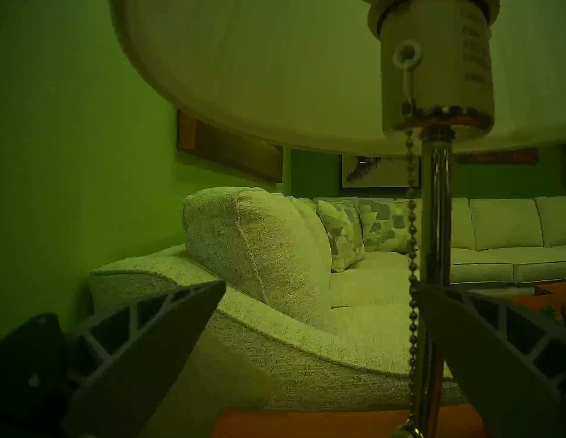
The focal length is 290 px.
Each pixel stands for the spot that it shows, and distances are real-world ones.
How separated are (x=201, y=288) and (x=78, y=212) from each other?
1.657ft

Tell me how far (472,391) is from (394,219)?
2298mm

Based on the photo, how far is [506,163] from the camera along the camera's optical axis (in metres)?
2.486

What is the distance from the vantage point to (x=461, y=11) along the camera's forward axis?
0.088 m

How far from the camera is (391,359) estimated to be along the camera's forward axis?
1.486ft

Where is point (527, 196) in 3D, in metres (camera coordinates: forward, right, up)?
(2.467, 2.417, 0.207)

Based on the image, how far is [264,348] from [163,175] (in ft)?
1.678

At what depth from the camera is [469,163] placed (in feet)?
8.356

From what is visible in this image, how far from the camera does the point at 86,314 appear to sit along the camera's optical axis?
0.495 meters

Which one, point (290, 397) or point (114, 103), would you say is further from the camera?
point (114, 103)

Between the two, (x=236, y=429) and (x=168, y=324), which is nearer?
(x=168, y=324)

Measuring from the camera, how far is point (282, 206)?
0.724 m

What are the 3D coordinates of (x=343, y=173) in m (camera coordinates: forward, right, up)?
(2.736, 0.577, 0.431)

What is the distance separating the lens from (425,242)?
0.361ft

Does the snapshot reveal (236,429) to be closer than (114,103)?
Yes

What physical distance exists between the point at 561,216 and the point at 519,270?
101.5cm

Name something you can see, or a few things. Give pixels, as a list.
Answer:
- string (412, 247)

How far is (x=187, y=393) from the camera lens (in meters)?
0.451
